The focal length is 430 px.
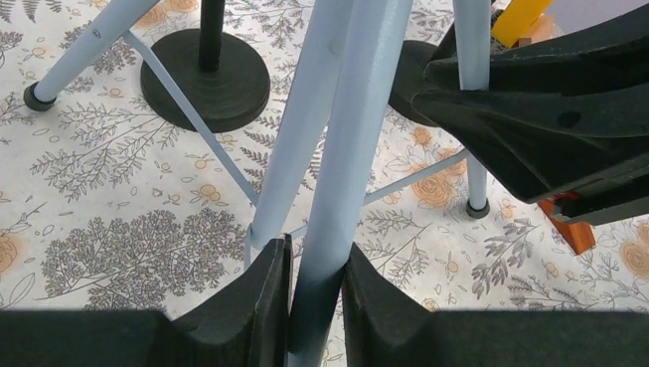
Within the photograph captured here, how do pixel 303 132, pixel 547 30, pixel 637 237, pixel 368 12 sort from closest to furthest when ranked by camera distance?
pixel 368 12, pixel 303 132, pixel 637 237, pixel 547 30

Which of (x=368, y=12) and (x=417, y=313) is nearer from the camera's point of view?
(x=417, y=313)

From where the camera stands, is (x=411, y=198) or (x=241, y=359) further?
(x=411, y=198)

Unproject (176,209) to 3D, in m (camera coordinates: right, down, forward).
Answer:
(-0.109, 0.019, 0.312)

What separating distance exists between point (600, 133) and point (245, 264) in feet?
0.69

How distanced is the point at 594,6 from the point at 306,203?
1.780 feet

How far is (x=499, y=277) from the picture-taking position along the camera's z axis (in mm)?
357

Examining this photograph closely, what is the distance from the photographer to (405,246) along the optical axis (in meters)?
0.35

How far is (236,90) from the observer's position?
363 mm

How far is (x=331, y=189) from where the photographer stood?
0.12 m

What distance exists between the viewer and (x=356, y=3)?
112 millimetres

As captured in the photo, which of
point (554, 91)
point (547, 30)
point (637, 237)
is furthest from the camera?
point (547, 30)

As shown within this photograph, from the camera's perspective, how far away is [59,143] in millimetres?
314

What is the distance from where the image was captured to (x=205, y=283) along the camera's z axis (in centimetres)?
29.0

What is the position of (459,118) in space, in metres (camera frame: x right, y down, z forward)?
(0.066, -0.031, 0.209)

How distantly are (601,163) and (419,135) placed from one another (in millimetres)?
252

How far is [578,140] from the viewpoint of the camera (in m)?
0.18

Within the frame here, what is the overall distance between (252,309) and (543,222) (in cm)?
38.7

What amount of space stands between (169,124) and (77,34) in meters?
0.12

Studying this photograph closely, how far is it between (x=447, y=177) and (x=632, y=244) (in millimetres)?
201

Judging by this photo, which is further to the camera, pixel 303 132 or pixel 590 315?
pixel 303 132

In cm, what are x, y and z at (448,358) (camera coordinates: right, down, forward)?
(1.2, 1.6, 4.0)

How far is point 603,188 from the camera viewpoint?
182mm
